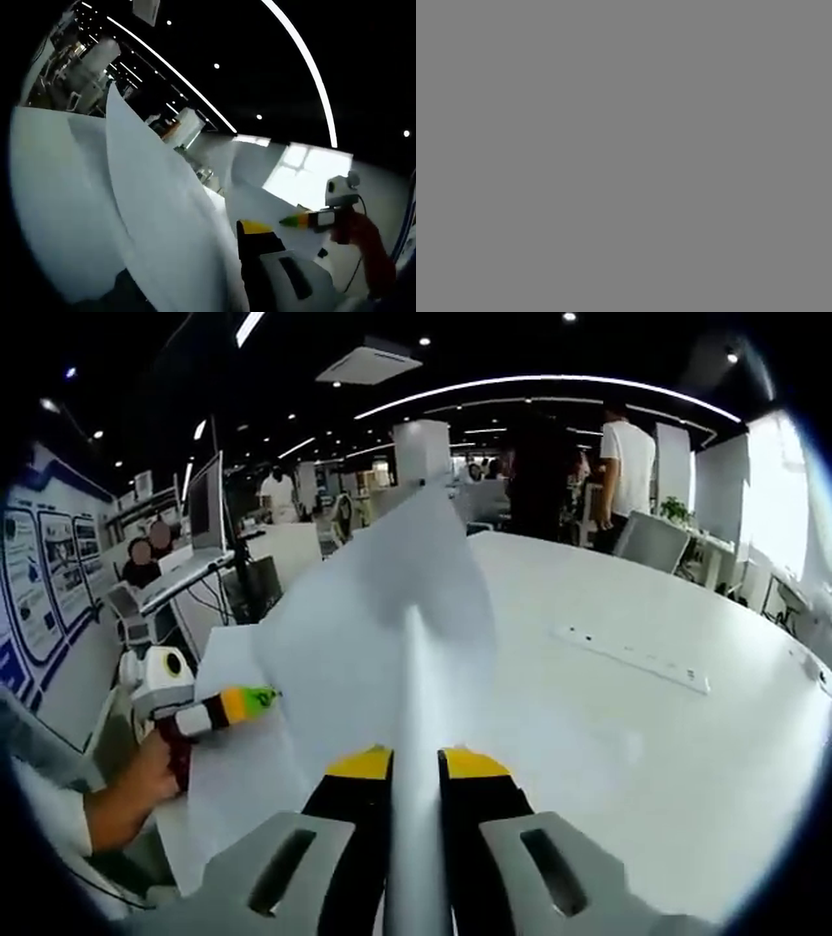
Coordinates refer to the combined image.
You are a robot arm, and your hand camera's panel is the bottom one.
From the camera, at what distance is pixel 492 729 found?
0.849 feet

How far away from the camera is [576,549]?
793mm

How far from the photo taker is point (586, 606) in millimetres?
458

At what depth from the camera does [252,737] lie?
258 mm

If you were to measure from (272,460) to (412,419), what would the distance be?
3.443 m

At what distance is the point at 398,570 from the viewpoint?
16.0cm

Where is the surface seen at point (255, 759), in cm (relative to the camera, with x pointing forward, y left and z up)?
(23.4, 17.5, -14.4)

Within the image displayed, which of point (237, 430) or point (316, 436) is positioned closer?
point (237, 430)

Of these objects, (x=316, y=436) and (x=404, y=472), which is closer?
(x=316, y=436)

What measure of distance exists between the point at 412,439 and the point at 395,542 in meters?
7.089

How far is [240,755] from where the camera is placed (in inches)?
9.38

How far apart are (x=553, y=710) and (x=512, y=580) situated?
0.374 m

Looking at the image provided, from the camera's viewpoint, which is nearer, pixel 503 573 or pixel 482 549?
pixel 503 573

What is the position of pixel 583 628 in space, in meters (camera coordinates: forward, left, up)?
(0.396, -0.277, -0.001)

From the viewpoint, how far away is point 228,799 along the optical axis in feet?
0.612

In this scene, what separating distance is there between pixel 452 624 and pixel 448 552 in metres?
0.040

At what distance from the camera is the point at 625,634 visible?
1.206 ft
